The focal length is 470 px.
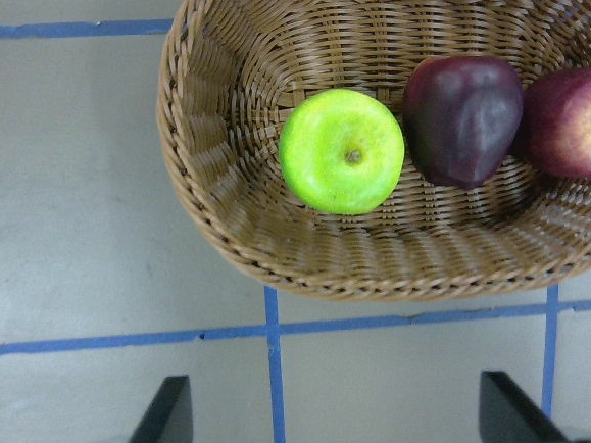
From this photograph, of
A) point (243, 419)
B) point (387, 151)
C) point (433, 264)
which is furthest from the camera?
point (243, 419)

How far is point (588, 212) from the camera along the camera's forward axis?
1.137 ft

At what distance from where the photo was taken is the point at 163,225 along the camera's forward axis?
36.5 centimetres

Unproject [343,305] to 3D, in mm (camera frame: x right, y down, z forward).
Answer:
(39, 69, 391)

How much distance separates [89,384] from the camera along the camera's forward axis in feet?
1.271

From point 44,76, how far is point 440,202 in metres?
0.307

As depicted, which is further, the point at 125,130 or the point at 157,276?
the point at 157,276

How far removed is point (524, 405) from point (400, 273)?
0.203 metres

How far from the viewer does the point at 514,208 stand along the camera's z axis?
376mm

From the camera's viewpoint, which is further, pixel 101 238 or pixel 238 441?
pixel 238 441

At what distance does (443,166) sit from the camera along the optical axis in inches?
11.93

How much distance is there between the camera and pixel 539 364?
41.5 cm

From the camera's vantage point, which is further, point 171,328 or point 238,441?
point 238,441

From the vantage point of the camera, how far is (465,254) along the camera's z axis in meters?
0.342

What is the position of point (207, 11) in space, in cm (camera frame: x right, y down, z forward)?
(-5.2, -12.4, 27.8)

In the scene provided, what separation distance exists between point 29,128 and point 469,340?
1.267 ft

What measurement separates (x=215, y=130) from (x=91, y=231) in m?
0.126

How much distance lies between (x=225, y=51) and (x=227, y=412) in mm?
288

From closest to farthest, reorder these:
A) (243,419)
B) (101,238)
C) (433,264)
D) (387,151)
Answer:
(387,151) → (433,264) → (101,238) → (243,419)

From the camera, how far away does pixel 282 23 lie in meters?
0.334

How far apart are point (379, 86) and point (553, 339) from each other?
267 mm

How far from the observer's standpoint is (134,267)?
0.371 metres

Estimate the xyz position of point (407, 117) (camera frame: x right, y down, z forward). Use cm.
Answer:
(7.5, -6.9, 31.7)
